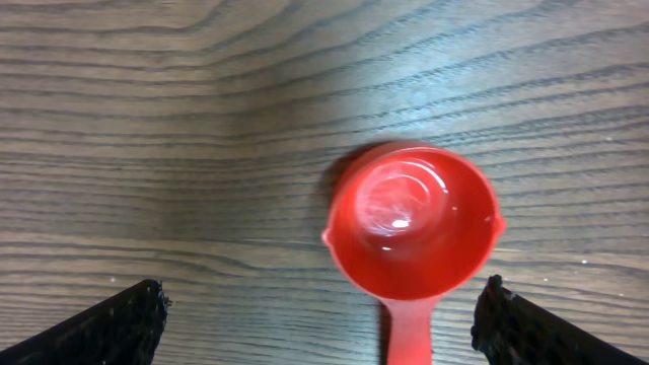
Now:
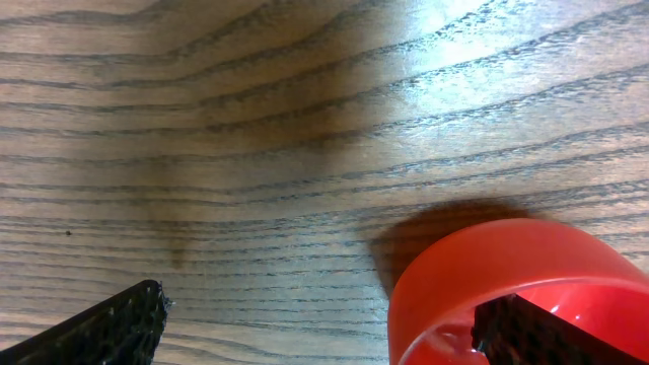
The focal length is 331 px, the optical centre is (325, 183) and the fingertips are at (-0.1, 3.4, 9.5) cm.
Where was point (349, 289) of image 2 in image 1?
[307, 210]
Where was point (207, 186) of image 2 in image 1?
[217, 133]
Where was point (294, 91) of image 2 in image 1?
[276, 74]
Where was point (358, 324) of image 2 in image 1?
[314, 240]
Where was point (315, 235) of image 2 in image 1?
[286, 168]
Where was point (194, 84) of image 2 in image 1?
[215, 68]
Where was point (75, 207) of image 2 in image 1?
[127, 149]
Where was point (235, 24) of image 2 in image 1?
[242, 35]
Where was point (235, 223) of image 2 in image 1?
[233, 160]
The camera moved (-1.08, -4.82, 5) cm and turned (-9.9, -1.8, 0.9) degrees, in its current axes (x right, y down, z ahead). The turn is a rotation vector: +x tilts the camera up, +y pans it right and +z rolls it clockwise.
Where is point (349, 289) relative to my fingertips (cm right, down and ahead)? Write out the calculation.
In image 1: (307, 210)
Lens distortion: small
Without the rotation = (307, 210) rotated by (9.9, 1.8, -0.9) degrees = (317, 153)
Shift in y = 153 − 289 = -136 px
Pixels from centre = 153 − 183 = -30 px
Depth = (focal length × move down − pixels from centre × move ahead) / shift = (331 × (-4.82) − (-30) × 5) / (-136) = (-1595.42 − (-150)) / (-136) = -1445.42 / (-136) = 10.6 cm
Right of the camera = (x − centre x) × depth / focal length = (349 − 325) × 10.6 / 331 = 0.8 cm
Down from the camera = (y − centre y) × depth / focal length = (289 − 183) × 10.6 / 331 = 3.4 cm
From the fingertips = (right, down, depth) − fingertips = (0.8, 3.4, 10.6) − (-0.1, 3.4, 9.5) = (0.9, 0.0, 1.1) cm
Between the fingers? maybe
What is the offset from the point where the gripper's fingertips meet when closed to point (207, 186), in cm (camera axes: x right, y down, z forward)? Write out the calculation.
In image 1: (217, 133)
Lens distortion: small
Without the rotation = (217, 133) rotated by (9.9, 1.8, -0.9) degrees = (223, 75)
Shift in y = 75 − 186 = -111 px
Pixels from centre = 75 − 183 = -108 px
Depth = (focal length × move down − pixels from centre × move ahead) / shift = (331 × (-4.82) − (-108) × 5) / (-111) = (-1595.42 − (-540)) / (-111) = -1055.42 / (-111) = 9.5 cm
Right of the camera = (x − centre x) × depth / focal length = (207 − 325) × 9.5 / 331 = -3.4 cm
Down from the camera = (y − centre y) × depth / focal length = (186 − 183) × 9.5 / 331 = 0.1 cm
From the fingertips = (right, down, depth) − fingertips = (-3.4, 0.1, 9.5) − (-0.1, 3.4, 9.5) = (-3.3, -3.3, 0.0) cm
Between the fingers? no
